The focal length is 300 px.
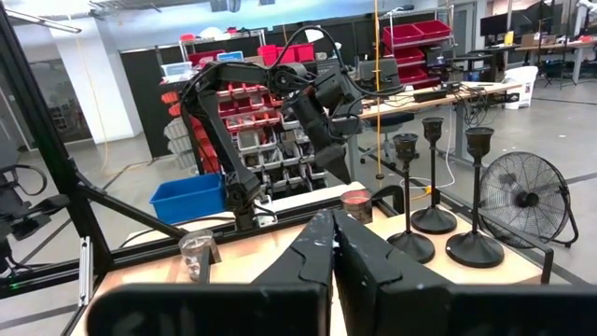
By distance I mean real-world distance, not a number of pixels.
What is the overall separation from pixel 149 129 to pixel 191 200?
2.908 metres

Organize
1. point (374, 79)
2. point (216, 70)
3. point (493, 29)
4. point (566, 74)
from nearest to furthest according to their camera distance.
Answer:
point (216, 70) < point (374, 79) < point (493, 29) < point (566, 74)

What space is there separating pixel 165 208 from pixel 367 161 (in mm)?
2194

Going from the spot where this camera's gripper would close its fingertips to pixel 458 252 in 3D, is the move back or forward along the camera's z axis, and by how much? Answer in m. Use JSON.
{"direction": "forward", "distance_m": 0.287}

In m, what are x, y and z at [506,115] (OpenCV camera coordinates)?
(3.005, -0.806, 4.392)

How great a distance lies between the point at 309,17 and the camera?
5033 mm

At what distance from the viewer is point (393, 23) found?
201.04 inches

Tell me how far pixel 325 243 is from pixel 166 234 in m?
0.785

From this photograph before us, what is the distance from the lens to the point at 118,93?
4.924 m

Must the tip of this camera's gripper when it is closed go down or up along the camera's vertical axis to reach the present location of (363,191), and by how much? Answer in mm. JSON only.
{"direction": "down", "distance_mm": 35}

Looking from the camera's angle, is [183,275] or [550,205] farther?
[550,205]

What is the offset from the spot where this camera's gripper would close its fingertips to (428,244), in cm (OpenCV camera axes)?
(16.9, 8.4, 31.4)

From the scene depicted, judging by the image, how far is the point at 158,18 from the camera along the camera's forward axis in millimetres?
4778

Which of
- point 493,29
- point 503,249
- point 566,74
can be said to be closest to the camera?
point 503,249

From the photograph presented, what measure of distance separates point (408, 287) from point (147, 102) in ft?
17.137

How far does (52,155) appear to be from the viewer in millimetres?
645

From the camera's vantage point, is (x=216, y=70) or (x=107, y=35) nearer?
(x=216, y=70)

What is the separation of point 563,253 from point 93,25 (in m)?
6.172

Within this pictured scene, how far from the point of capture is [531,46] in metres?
5.074

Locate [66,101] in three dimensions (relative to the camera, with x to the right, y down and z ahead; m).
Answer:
(-3.781, -1.120, 4.862)

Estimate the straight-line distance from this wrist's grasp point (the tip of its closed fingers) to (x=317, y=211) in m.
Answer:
0.758

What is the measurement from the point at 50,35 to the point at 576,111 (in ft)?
25.221

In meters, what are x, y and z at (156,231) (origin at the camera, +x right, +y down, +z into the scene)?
(-0.422, 0.180, 0.886)

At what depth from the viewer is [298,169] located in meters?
2.612

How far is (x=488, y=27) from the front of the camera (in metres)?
4.728

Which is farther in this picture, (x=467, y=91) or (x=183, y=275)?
(x=467, y=91)

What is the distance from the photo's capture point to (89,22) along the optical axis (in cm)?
462.9
